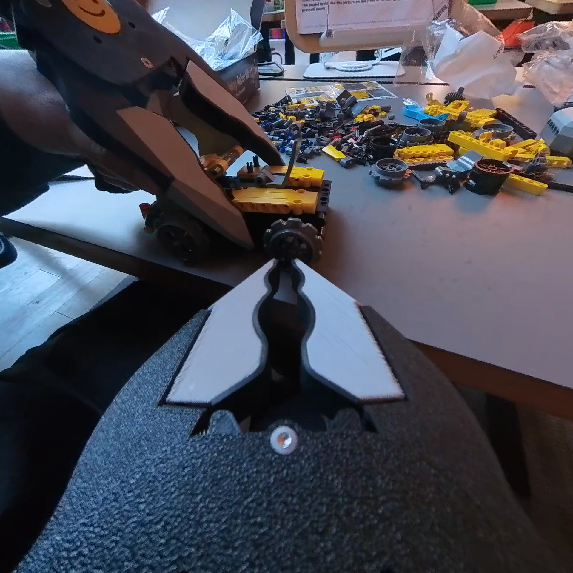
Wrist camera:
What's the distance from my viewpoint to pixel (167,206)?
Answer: 17 centimetres
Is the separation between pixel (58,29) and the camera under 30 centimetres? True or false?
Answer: true
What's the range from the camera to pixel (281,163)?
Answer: 21 centimetres
